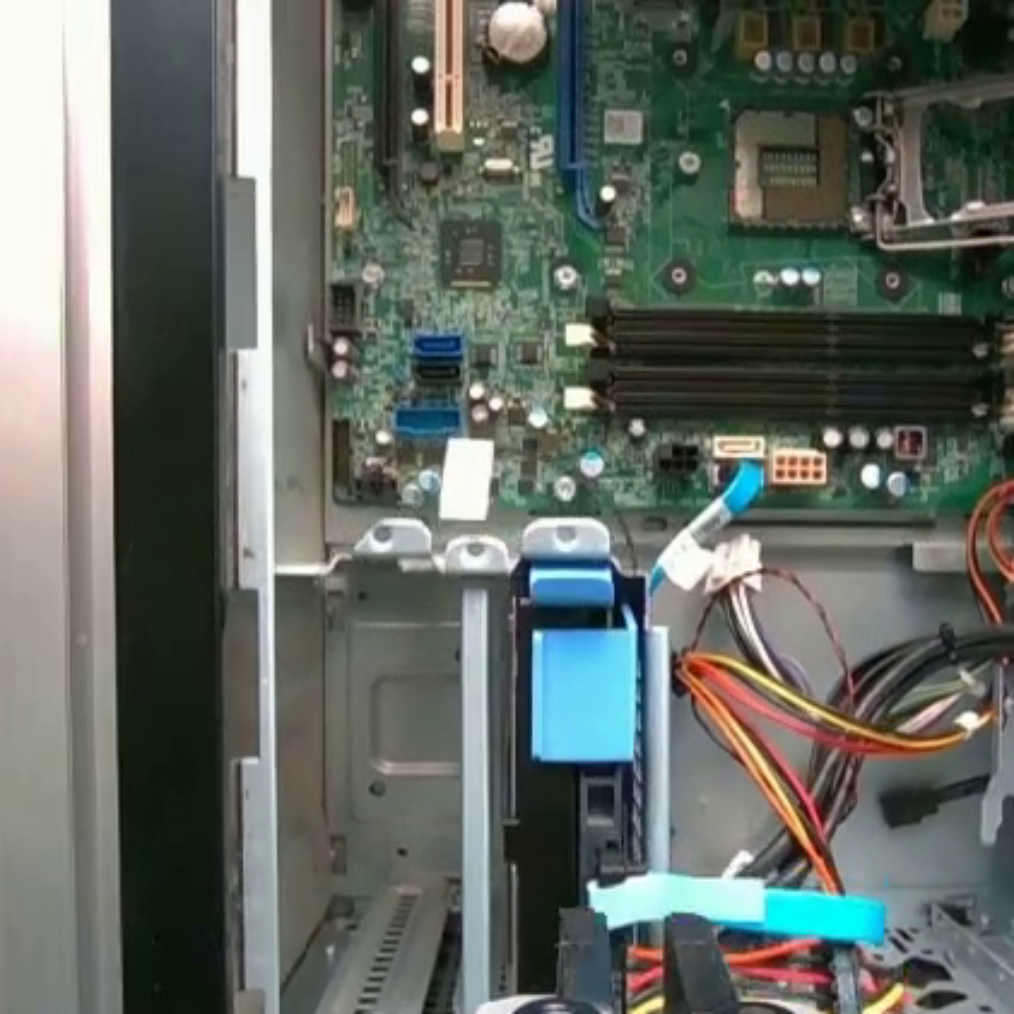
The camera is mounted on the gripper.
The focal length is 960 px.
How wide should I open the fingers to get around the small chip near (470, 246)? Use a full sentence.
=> The small chip near (470, 246) has a width of 21 mm.
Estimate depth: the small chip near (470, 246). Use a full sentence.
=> In this image, the depth of the small chip near (470, 246) is roughly 323 mm.
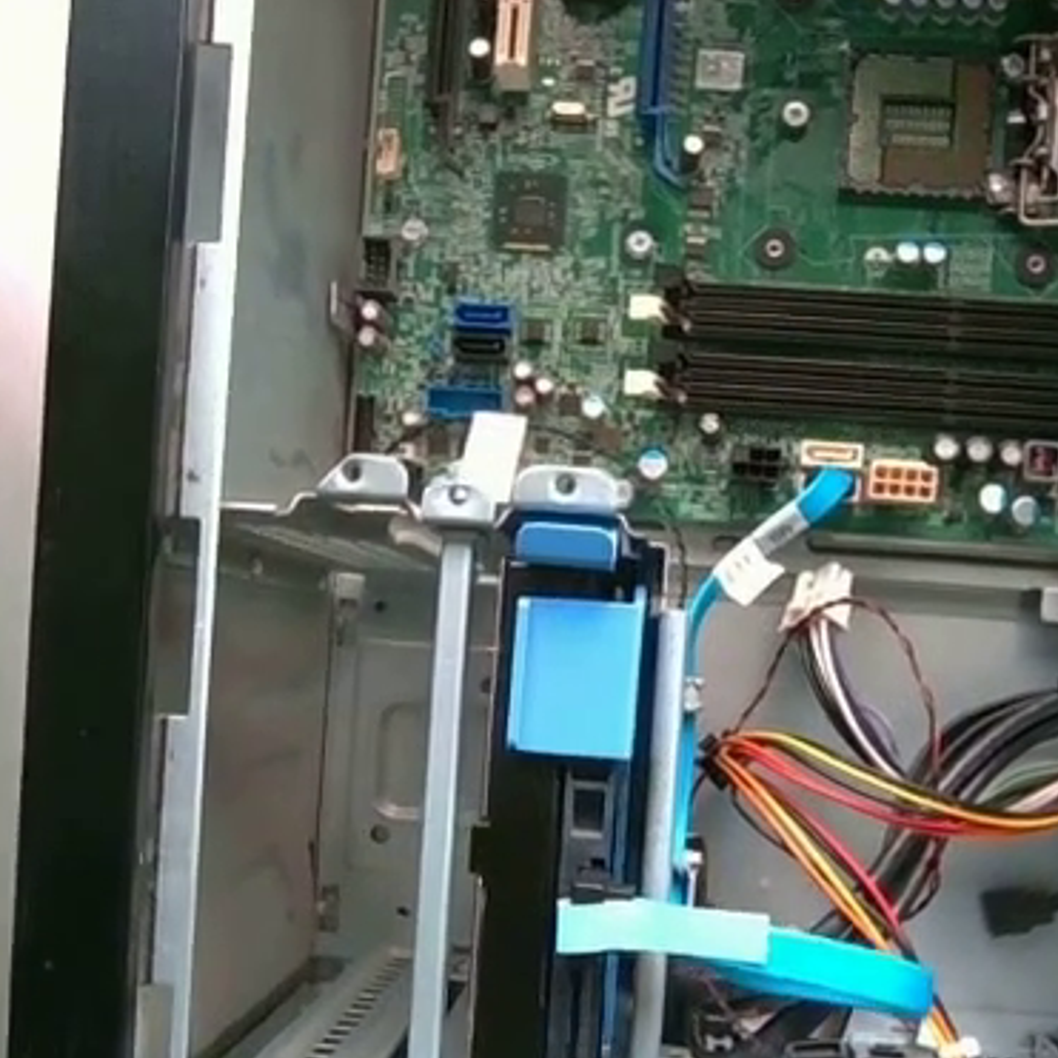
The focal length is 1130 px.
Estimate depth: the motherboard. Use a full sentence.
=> In this image, the depth of the motherboard is roughly 323 mm.
